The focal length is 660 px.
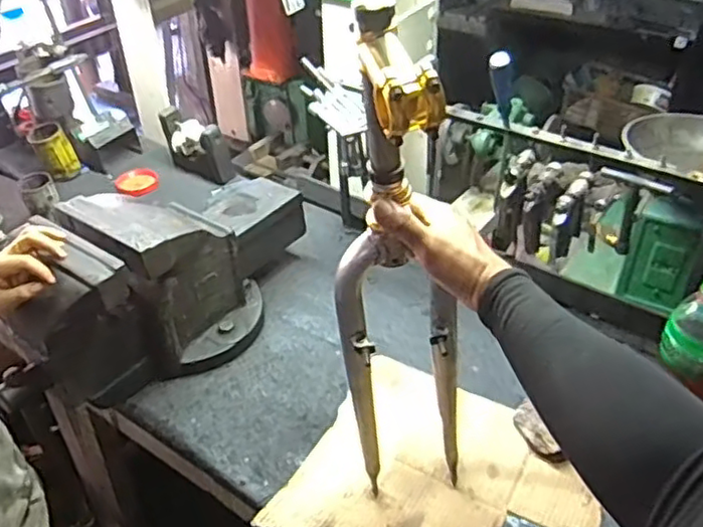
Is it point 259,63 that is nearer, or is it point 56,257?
point 56,257

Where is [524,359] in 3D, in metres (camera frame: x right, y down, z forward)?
(0.144, 0.080, 0.554)

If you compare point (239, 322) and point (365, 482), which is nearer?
point (365, 482)

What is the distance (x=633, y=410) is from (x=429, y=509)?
0.457 m

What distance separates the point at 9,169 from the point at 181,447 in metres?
1.077

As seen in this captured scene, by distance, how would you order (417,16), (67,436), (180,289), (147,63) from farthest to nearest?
1. (147,63)
2. (417,16)
3. (67,436)
4. (180,289)

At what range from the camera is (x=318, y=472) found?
0.924 meters

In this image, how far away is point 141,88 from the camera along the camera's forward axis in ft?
5.795

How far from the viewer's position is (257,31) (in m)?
1.606

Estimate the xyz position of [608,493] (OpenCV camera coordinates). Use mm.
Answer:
(187, 167, 487)

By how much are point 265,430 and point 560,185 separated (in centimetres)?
57.3

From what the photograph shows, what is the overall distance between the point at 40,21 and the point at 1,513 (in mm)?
1241

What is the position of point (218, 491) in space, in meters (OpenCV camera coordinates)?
(-0.191, 0.328, 0.959)

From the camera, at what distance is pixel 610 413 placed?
0.486 meters

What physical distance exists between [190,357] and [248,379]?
0.320 ft

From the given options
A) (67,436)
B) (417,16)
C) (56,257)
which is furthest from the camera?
(417,16)

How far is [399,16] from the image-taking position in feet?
4.937

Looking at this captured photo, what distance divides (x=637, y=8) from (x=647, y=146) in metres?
1.720

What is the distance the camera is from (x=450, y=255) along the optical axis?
59.1cm

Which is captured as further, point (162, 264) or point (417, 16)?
point (417, 16)

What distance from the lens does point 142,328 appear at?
3.252 ft

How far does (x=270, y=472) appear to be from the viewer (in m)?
0.930

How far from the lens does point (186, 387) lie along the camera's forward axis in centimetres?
103.1
